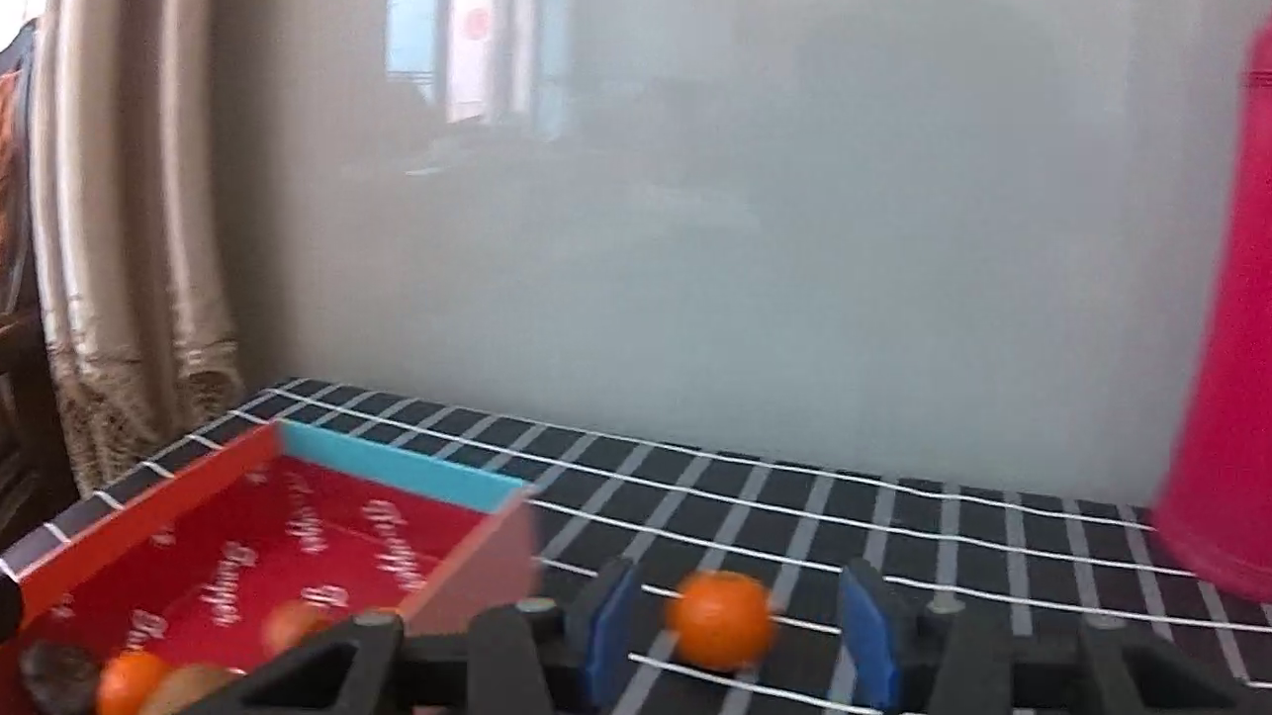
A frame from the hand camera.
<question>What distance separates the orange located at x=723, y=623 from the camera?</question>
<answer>Approx. 28.2 centimeters</answer>
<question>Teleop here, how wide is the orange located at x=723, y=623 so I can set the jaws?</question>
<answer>Approx. 4.4 centimeters</answer>
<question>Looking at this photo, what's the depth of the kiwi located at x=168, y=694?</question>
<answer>Approx. 17.6 centimeters</answer>
